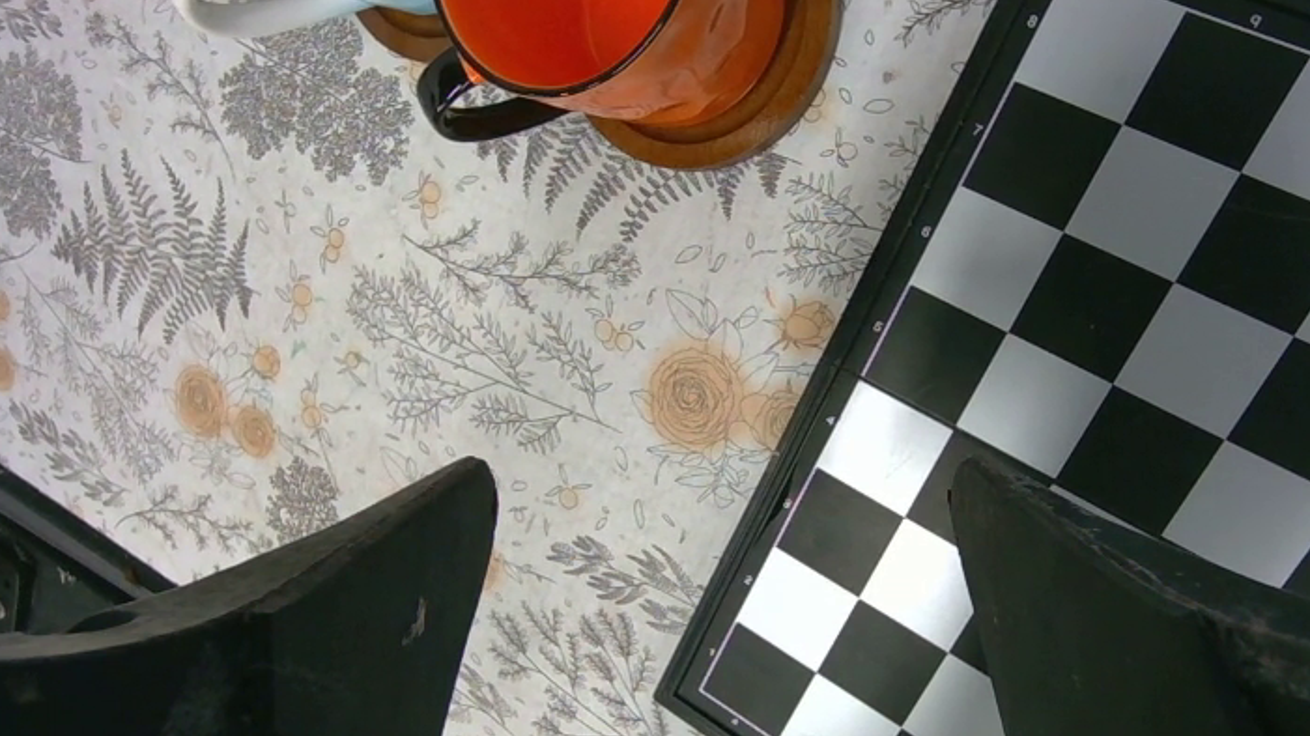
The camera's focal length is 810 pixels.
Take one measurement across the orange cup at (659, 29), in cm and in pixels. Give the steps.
True span ≈ 10.7 cm
Edges: (447, 29), (782, 29)
Span in the image = 782 - 447 = 335 px
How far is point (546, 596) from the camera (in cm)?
36.6
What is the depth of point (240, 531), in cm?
43.4
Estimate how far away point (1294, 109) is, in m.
0.23
